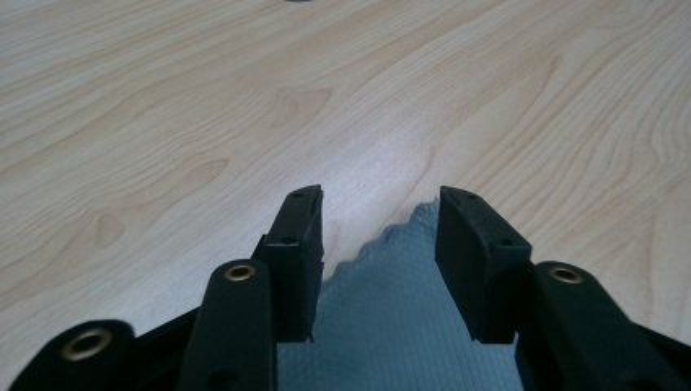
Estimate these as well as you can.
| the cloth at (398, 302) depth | 15 cm. |
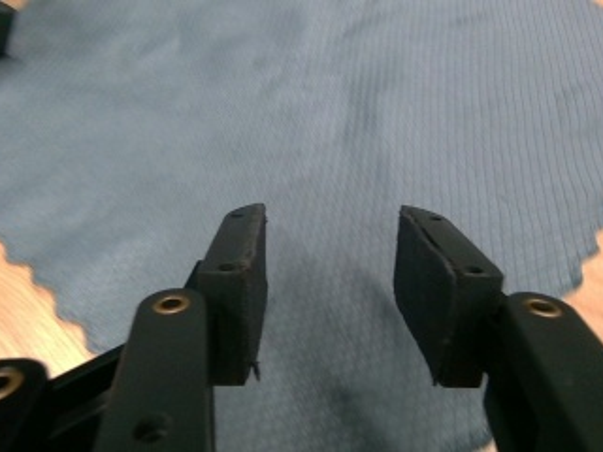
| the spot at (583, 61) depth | 17 cm. |
